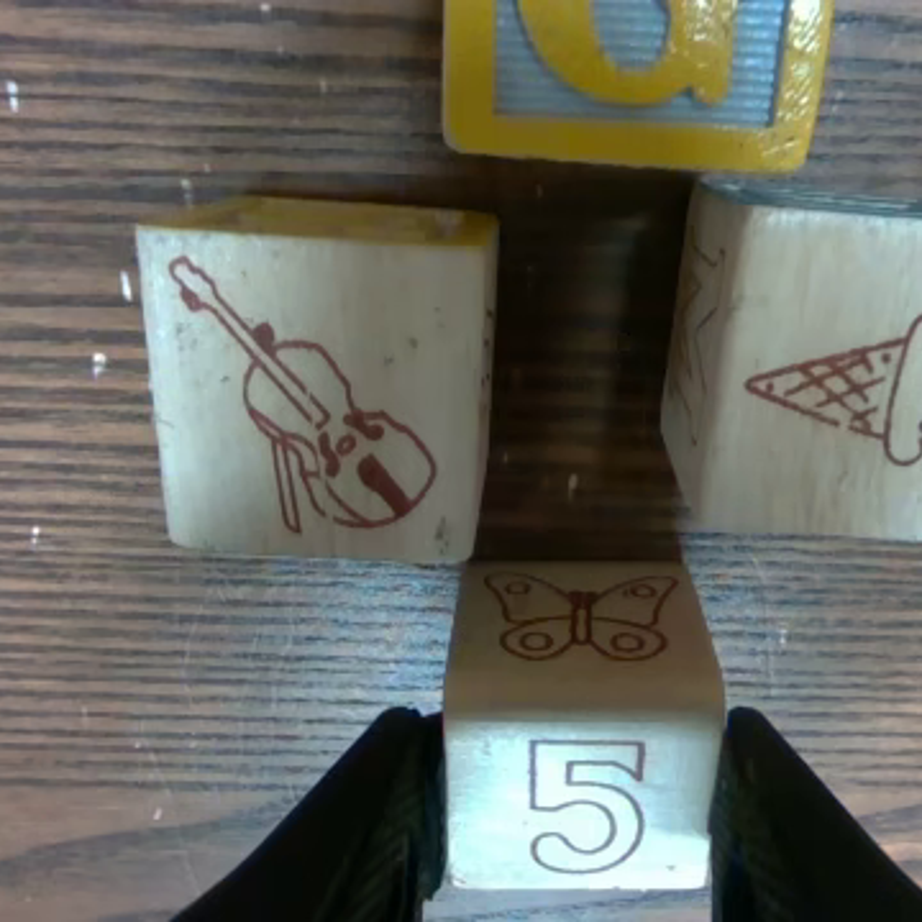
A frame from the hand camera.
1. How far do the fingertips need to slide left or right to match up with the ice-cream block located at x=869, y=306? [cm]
2.9cm to the right.
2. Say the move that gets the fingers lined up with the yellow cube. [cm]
0.4cm to the right; 7.0cm up.
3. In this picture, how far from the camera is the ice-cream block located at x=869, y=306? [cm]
Approximately 7.2cm.
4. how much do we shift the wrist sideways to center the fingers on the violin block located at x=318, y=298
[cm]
1.9cm to the left.
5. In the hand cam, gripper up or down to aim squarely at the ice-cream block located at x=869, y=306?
Up.
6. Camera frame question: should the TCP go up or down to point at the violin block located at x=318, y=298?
Up.
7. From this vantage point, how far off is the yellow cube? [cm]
Approximately 6.5cm.
